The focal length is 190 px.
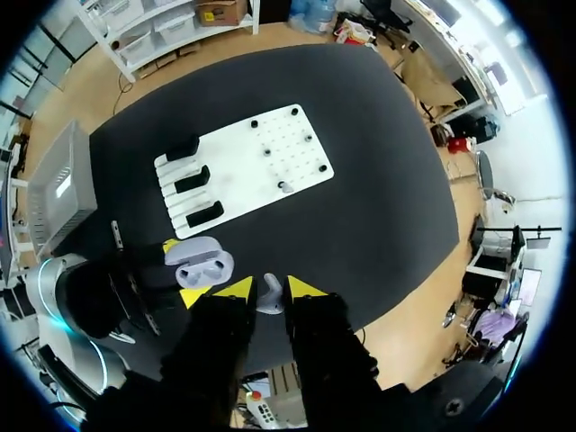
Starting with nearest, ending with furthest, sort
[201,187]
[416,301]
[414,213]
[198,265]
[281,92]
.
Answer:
1. [198,265]
2. [201,187]
3. [281,92]
4. [414,213]
5. [416,301]

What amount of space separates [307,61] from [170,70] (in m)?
1.398

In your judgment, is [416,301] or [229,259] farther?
[416,301]

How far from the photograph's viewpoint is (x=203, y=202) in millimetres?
302

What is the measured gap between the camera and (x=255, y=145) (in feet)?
1.035

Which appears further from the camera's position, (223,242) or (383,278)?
(383,278)

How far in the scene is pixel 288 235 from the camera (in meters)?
0.321

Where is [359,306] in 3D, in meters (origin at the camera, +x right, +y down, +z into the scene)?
(0.171, 0.200, 0.332)

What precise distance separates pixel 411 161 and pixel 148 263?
1.710 ft

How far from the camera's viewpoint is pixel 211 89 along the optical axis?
31.6cm

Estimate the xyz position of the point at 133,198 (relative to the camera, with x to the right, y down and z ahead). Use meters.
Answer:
(-0.277, -0.022, 0.292)

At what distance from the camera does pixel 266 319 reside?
31.1 centimetres

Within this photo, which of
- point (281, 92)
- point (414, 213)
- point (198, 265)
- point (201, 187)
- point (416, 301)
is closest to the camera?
point (198, 265)

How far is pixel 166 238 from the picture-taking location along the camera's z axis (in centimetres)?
29.7

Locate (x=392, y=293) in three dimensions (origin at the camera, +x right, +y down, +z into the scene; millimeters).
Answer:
(262, 190, 342)

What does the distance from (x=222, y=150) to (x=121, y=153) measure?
240 millimetres

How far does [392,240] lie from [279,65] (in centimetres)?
45.4

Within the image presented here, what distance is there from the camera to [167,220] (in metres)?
0.299

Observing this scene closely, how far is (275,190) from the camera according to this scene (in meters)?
0.317

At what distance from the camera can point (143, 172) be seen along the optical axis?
29.7 centimetres

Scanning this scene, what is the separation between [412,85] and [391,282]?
128.1 cm

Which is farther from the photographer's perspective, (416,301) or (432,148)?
(416,301)

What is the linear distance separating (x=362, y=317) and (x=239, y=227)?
31.8cm
